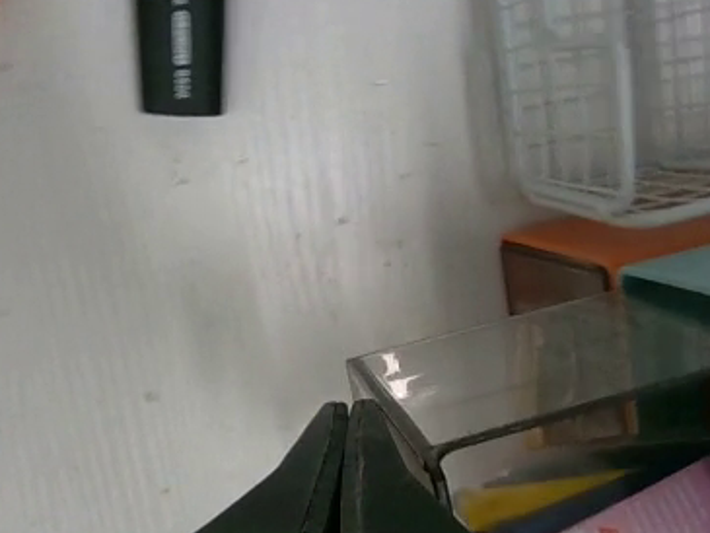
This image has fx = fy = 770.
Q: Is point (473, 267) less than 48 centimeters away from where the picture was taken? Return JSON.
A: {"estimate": true}
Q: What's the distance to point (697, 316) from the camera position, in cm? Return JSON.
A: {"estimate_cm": 16.1}
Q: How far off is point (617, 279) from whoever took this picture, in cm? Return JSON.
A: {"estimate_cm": 19.0}
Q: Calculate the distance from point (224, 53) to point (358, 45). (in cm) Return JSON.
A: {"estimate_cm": 4.3}
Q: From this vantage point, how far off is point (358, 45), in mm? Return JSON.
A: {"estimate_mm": 244}
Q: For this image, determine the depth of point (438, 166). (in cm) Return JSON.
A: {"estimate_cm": 25.6}
